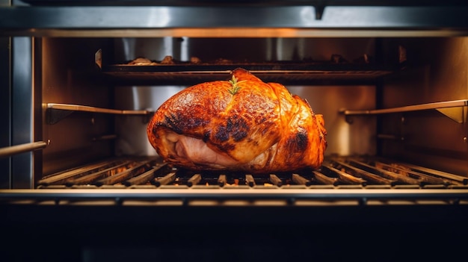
Q: I'm curious how long the roasting meat is. (Unit: cm) Round it.
A: 22 cm.
Q: What's the camera depth reading for the roasting meat, in cm? Round it.
A: 47 cm.
Q: Distance, the oven rack support seen at x=69, y=109 to the roasting meat seen at x=238, y=127, in cm? Round it.
A: 21 cm.
